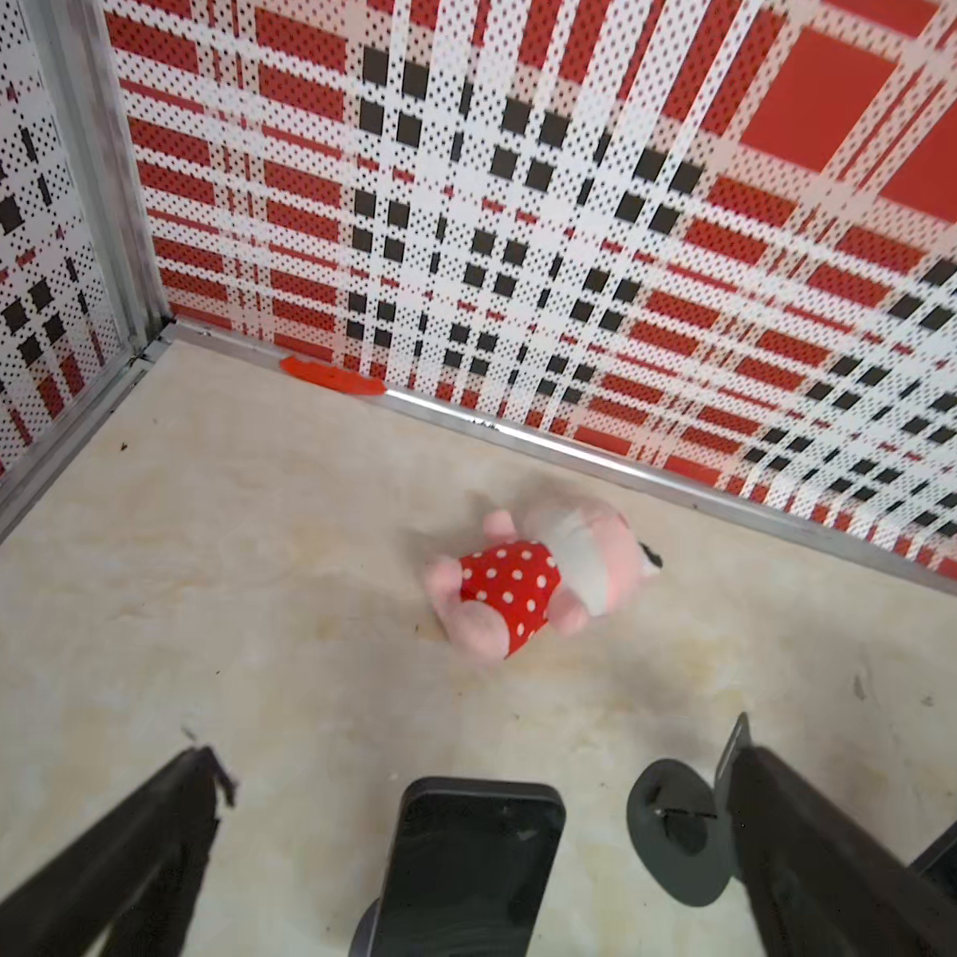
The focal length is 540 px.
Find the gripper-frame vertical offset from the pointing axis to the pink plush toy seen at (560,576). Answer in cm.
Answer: 16.9 centimeters down
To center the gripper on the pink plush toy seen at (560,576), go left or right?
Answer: Right
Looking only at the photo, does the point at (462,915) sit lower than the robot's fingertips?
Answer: Yes
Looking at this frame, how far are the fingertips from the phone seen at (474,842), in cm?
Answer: 16.2 centimeters
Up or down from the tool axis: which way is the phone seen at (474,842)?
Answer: Down
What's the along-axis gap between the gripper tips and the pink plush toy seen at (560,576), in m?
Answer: 0.283 meters
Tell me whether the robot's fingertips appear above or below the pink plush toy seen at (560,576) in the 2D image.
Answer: Below
